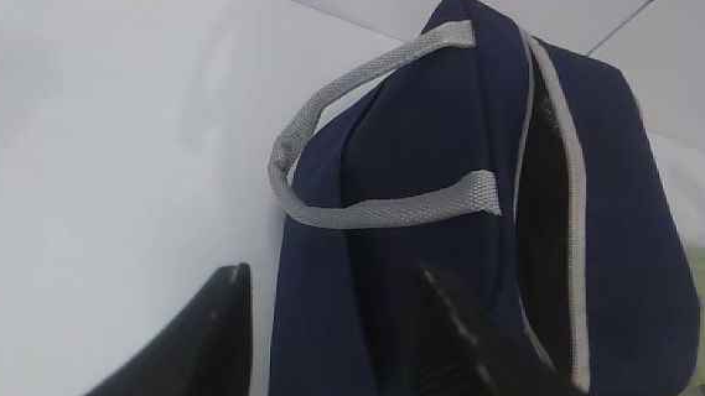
Please report the left/right offset of the grey handle at [473, 193] from the gripper. Estimate: 6.0 cm to the right.
Please report the left/right offset of the navy fabric at [442, 119] from the gripper. Estimate: 5.5 cm to the right.
Compute the depth of the navy fabric at [442, 119] in camera coordinates. Somewhere near 29.3 cm.
Distance from the jaw tips to the grey handle at [473, 193] along the approach axis? 13.2 cm ahead.
